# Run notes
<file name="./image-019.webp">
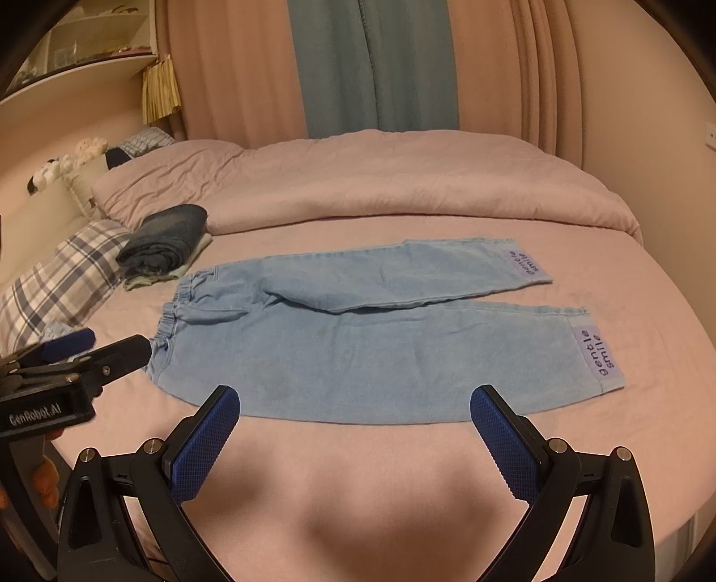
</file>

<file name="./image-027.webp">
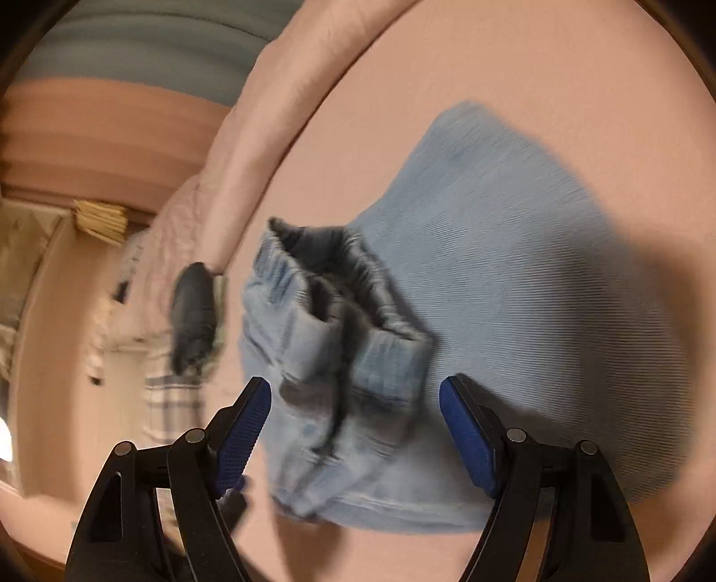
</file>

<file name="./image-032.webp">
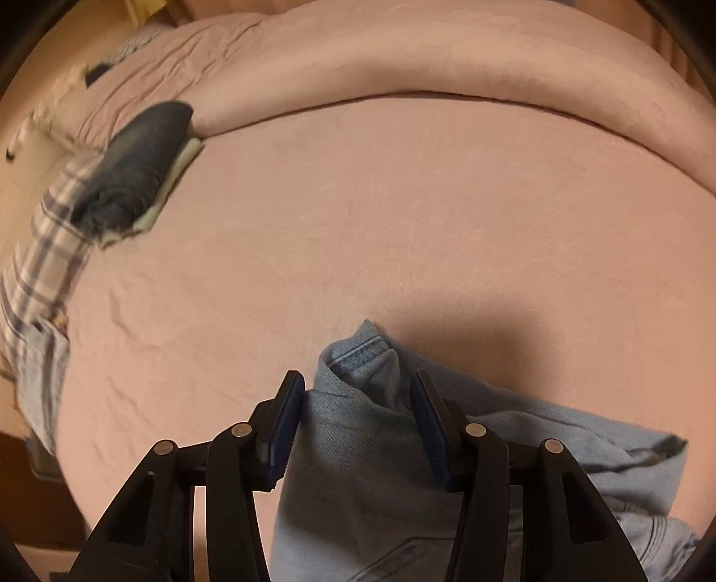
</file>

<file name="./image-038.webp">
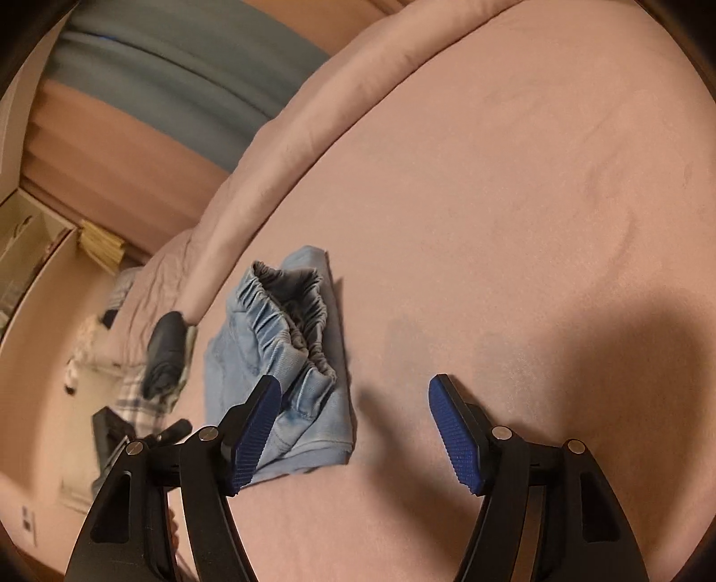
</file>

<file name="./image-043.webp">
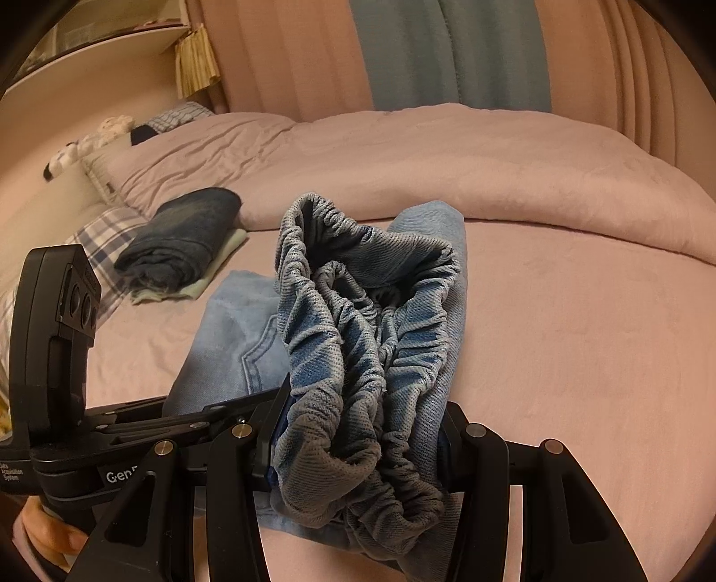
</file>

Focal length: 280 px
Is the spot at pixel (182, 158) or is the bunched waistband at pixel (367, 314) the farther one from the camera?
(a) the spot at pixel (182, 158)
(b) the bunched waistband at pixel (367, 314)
(a) the spot at pixel (182, 158)
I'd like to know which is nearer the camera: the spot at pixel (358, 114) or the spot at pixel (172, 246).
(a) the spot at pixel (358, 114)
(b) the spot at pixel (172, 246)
(b) the spot at pixel (172, 246)
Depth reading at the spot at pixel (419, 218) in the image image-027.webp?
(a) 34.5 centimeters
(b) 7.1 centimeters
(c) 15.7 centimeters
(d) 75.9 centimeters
(c) 15.7 centimeters
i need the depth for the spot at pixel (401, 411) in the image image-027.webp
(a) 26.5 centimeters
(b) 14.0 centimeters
(b) 14.0 centimeters
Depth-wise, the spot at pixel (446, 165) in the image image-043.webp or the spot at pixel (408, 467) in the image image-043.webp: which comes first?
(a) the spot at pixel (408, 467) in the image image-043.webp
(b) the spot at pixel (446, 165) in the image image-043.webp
(a) the spot at pixel (408, 467) in the image image-043.webp
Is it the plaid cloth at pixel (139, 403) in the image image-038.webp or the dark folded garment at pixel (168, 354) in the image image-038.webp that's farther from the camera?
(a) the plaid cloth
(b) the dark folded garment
(a) the plaid cloth
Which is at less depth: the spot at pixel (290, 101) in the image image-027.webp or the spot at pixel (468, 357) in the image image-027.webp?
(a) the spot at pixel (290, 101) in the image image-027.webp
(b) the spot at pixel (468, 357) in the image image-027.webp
(b) the spot at pixel (468, 357) in the image image-027.webp
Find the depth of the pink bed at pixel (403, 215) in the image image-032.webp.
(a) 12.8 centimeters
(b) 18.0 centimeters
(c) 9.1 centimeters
(b) 18.0 centimeters
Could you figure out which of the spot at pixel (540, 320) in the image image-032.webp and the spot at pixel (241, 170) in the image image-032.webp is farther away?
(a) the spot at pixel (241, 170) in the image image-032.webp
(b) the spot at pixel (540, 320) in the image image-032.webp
(a) the spot at pixel (241, 170) in the image image-032.webp
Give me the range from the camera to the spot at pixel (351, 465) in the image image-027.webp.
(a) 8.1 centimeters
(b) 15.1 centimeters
(b) 15.1 centimeters
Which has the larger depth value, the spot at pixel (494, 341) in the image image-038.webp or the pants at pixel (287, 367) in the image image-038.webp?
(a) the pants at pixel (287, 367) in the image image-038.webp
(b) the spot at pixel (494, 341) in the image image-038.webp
(a) the pants at pixel (287, 367) in the image image-038.webp
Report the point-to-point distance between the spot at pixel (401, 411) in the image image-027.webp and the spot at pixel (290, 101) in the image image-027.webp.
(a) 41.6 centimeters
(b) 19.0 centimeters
(a) 41.6 centimeters
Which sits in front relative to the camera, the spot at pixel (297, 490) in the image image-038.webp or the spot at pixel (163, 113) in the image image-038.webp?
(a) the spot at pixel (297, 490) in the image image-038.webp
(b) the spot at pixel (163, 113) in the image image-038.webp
(a) the spot at pixel (297, 490) in the image image-038.webp
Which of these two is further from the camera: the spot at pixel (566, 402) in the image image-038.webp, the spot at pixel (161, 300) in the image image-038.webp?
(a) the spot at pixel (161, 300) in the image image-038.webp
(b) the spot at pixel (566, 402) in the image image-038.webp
(a) the spot at pixel (161, 300) in the image image-038.webp
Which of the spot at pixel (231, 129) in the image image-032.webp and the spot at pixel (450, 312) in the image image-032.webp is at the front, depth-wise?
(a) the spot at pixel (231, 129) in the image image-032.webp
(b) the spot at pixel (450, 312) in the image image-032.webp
(b) the spot at pixel (450, 312) in the image image-032.webp
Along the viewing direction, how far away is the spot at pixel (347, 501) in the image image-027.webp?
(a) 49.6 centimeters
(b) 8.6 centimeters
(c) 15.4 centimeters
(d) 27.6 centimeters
(c) 15.4 centimeters
